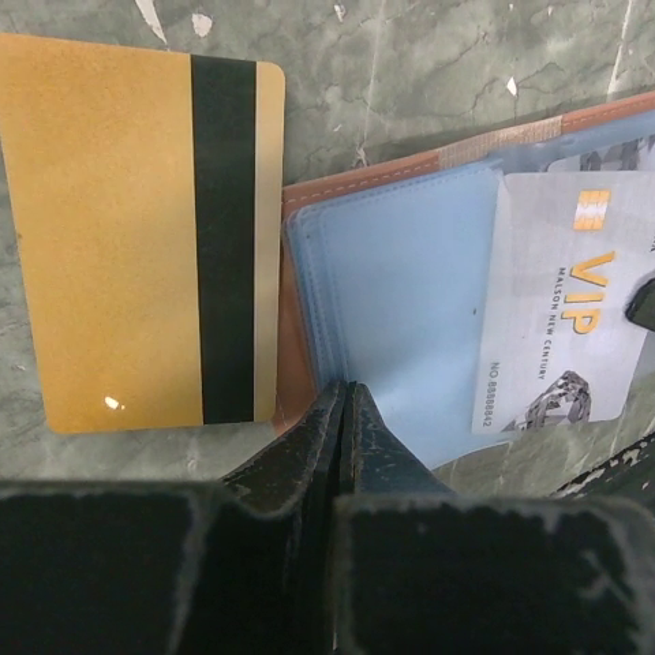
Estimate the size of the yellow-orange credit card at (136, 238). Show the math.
Actual size: about 8.5 cm
Endpoints: (136, 49), (136, 427)
Size in the image = 427 - 49 = 378 px
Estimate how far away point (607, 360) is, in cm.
16.9
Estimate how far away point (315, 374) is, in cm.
14.1
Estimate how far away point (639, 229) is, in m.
0.146
